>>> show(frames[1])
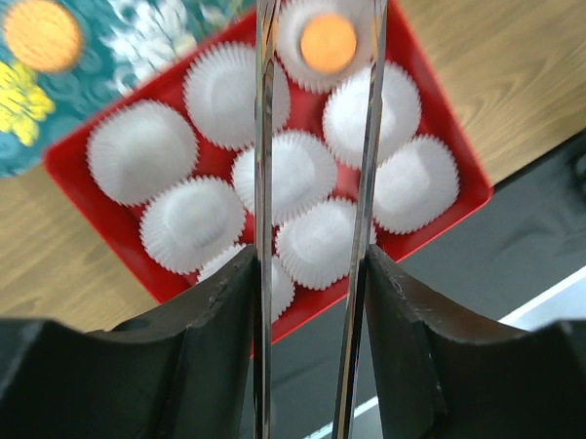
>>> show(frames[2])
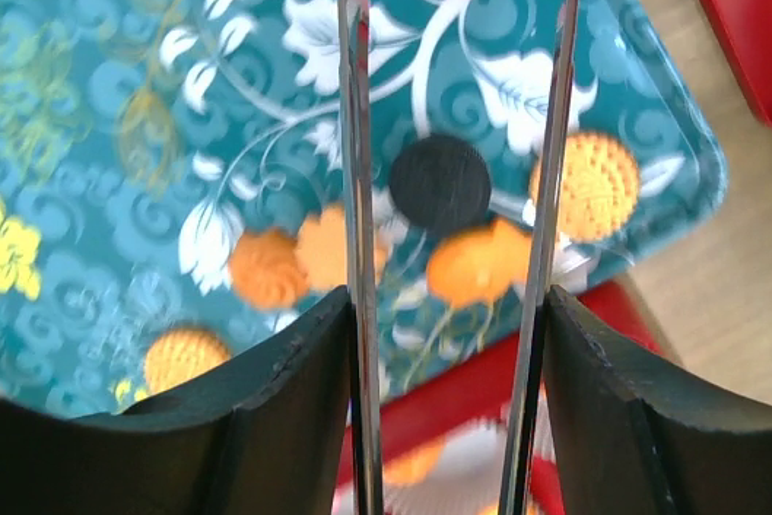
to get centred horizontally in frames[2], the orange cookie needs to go left.
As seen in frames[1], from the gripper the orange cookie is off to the left.
